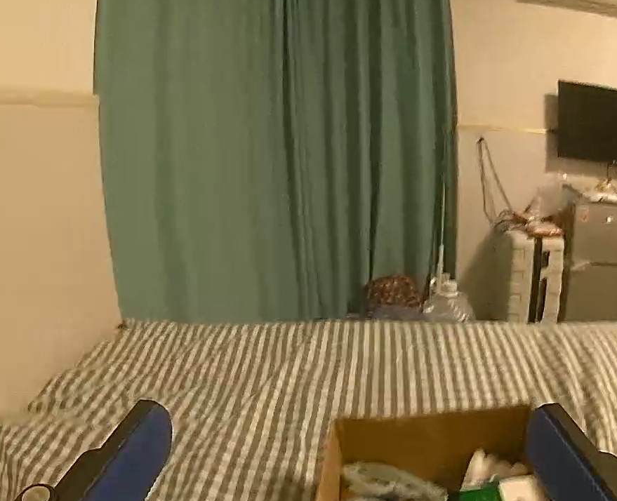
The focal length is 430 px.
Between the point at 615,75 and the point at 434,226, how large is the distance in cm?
147.2

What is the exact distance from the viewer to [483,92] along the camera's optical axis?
2.148 meters

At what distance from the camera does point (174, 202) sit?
4.072 ft

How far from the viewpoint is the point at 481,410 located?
40.7 centimetres

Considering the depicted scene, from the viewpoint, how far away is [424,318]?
1.755m

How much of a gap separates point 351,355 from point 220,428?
262mm

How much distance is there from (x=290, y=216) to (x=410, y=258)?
2.440 feet

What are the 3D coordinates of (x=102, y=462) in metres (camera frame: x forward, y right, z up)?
(0.079, -0.046, -0.045)

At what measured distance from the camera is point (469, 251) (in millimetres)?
2321

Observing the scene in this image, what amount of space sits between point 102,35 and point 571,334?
1.169 metres

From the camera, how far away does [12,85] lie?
1.892 ft

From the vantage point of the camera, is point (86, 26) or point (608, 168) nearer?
point (86, 26)

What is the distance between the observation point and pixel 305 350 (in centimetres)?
73.5

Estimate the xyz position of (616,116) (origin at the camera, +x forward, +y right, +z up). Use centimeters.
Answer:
(189.0, 169.7, 79.4)

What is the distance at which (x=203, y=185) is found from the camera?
4.785 ft

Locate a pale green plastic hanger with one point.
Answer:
(393,481)

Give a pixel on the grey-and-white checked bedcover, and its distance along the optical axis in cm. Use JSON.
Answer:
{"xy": [239, 363], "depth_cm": 73.0}

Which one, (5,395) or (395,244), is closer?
(5,395)

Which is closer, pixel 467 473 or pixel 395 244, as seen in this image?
pixel 467 473
